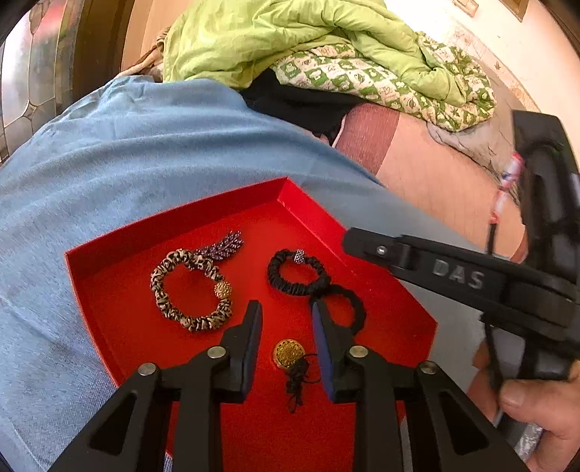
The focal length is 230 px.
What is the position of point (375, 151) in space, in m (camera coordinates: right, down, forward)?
(0.190, -0.189, 0.473)

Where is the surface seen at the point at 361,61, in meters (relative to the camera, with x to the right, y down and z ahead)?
(0.165, -0.407, 0.414)

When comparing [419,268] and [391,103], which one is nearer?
[419,268]

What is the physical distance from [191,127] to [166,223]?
0.196m

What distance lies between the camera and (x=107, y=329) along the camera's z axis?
114 millimetres

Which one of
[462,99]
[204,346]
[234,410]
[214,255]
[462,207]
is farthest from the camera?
[462,207]

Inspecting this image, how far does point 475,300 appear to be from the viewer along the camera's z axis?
0.060 meters

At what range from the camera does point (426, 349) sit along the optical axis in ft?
0.561

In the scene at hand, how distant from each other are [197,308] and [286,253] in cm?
9.8

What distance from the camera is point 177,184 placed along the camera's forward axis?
8.72 inches

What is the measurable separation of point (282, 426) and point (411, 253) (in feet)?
0.446

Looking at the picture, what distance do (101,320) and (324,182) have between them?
0.338 m

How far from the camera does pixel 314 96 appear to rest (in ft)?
1.487

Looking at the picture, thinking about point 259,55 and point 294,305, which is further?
point 259,55

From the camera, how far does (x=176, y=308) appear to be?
14.9 centimetres

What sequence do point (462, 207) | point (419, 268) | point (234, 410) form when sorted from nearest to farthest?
point (419, 268)
point (234, 410)
point (462, 207)

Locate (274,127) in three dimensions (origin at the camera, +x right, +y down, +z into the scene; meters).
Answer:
(-0.026, -0.183, 0.366)

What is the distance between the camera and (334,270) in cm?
24.0

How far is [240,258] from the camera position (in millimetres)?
204

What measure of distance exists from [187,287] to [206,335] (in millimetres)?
40

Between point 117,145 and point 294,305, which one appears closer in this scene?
point 294,305

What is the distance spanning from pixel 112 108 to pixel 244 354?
1.535ft

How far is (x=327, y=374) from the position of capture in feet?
0.240
